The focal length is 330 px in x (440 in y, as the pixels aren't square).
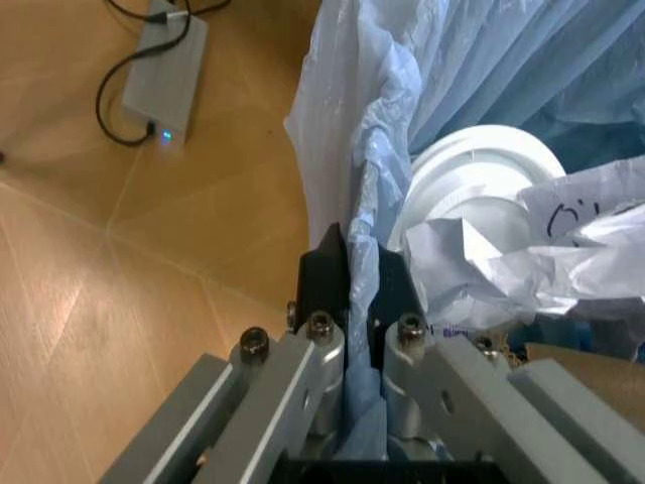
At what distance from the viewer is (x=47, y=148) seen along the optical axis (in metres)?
0.62

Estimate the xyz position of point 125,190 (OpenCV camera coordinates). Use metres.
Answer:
(-0.400, -0.083, 0.668)

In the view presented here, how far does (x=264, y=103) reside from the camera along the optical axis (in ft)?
2.82

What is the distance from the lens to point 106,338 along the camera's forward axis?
0.60 meters

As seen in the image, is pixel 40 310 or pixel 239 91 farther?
pixel 239 91

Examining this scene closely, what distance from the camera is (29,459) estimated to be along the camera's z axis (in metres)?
0.52

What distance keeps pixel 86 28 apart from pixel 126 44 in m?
0.08

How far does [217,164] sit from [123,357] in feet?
1.19

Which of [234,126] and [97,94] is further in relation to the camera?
[234,126]

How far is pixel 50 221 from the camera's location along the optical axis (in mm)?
601

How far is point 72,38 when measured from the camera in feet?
2.21

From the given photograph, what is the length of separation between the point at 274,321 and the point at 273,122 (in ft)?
1.28

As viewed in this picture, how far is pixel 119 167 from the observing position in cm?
67.2

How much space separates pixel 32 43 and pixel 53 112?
0.11 m

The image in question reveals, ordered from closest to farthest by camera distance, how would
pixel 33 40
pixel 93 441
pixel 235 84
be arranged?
pixel 93 441 < pixel 33 40 < pixel 235 84

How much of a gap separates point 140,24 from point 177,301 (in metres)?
0.48

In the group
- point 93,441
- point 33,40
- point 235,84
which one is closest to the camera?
point 93,441

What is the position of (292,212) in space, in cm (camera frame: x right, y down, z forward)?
(-6.8, -6.0, 83.2)

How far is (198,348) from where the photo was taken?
2.203 ft

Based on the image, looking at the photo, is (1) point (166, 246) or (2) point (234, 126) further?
(2) point (234, 126)

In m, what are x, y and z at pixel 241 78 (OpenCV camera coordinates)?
(-0.202, -0.322, 0.843)

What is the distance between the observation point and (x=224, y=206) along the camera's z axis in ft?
2.49

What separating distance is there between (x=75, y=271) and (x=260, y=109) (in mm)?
494
